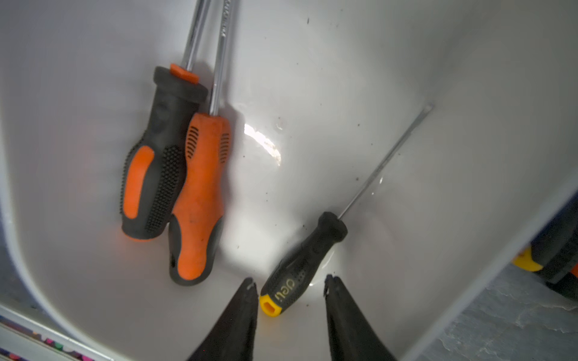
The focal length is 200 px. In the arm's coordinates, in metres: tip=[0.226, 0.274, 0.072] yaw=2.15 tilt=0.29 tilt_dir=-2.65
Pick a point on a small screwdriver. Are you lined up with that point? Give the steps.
Small screwdriver: at (301, 265)
Going straight down, the gripper lands at: (288, 237)
Gap right in the image ≈ 0.008 m
Gap up in the image ≈ -0.009 m
Image right, in the arm's axes = (cos(yaw), sin(yaw)) = (cos(2.15), sin(2.15)) = (-0.547, 0.837)
Image up, in the arm's axes = (-sin(yaw), cos(yaw)) = (-0.837, -0.547)
Move = gap right · image right + gap up · image up = 0.008 · (-0.547, 0.837) + (-0.009) · (-0.837, -0.547) = (0.003, 0.012) m
Target = tip + move = (0.226, 0.274) + (0.003, 0.012) = (0.229, 0.286) m
Length of the move = √(0.003² + 0.012²) = 0.012 m
Lined up (within 0.02 m)? 0.012 < 0.02, so yes
